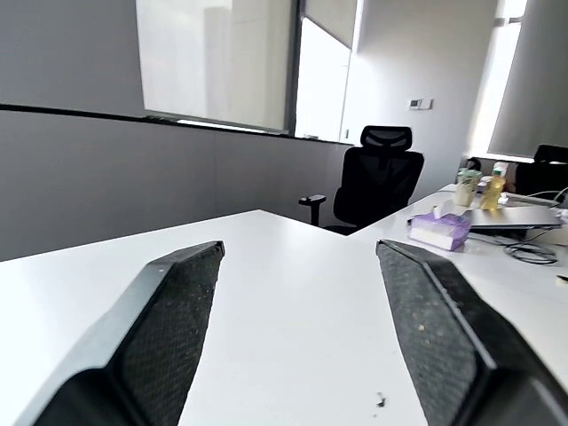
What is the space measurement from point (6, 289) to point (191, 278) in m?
0.392

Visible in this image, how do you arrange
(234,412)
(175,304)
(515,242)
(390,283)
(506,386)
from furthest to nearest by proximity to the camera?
(515,242)
(234,412)
(390,283)
(175,304)
(506,386)

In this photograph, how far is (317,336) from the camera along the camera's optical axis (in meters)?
0.294

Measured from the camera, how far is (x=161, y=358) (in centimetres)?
6.0

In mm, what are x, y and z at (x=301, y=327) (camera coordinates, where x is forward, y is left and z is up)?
(306, -8, -110)

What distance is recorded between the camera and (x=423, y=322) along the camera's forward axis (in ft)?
0.219

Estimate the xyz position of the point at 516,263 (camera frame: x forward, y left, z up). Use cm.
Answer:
(57.0, -47.0, -6.9)

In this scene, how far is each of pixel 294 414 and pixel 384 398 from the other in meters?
0.080

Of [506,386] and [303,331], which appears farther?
[303,331]

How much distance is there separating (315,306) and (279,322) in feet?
0.195

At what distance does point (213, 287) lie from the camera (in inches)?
3.62

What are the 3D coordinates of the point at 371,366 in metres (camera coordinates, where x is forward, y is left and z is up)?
(0.261, -0.075, -0.132)

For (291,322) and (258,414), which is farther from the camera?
(291,322)

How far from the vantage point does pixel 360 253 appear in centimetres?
53.5

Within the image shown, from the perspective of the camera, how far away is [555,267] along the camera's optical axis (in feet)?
1.867

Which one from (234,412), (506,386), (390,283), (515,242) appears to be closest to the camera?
(506,386)

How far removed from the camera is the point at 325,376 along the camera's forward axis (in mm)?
245

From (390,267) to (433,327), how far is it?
1.12 inches

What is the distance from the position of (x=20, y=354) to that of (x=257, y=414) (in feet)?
0.700

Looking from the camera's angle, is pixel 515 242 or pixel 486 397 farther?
pixel 515 242

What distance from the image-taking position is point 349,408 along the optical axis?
218 millimetres

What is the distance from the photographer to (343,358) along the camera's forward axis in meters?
0.269

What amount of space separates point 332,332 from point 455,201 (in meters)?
1.045
